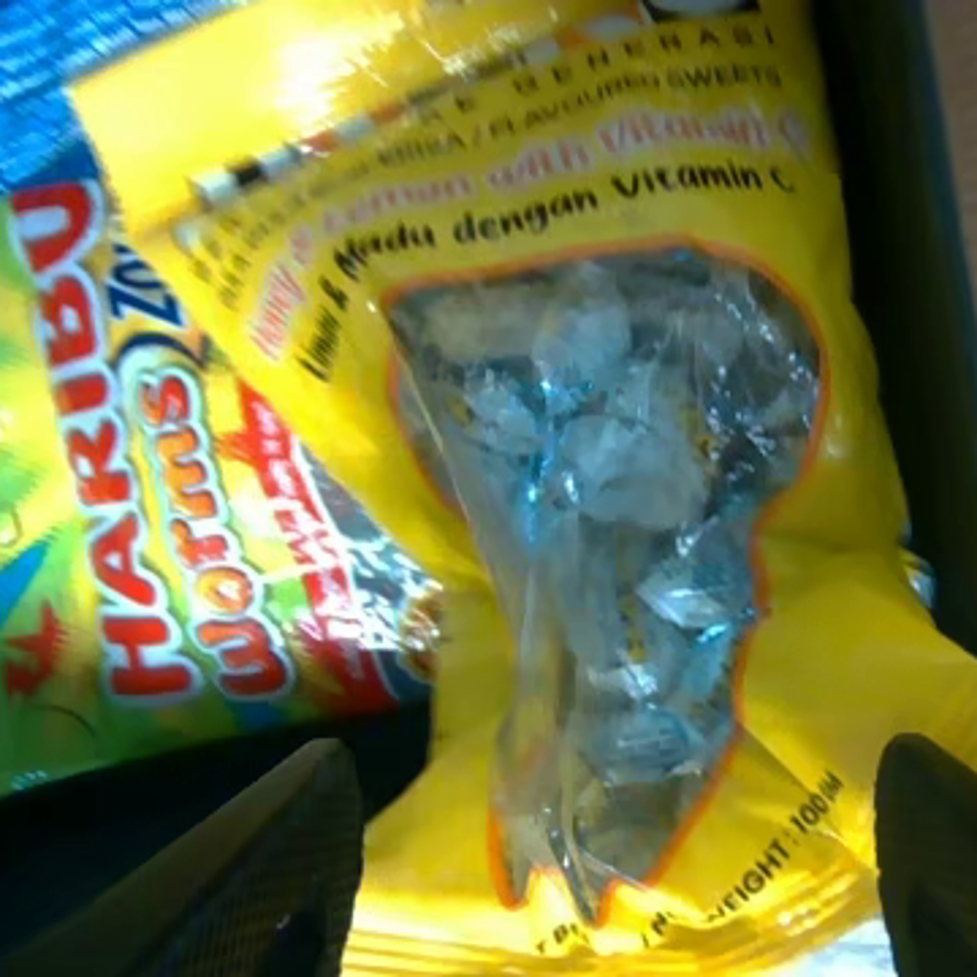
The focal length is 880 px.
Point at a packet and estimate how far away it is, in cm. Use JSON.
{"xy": [191, 606], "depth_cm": 17.3}
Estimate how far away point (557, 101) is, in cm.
11.9
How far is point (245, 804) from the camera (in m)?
0.078
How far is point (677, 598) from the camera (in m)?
0.108
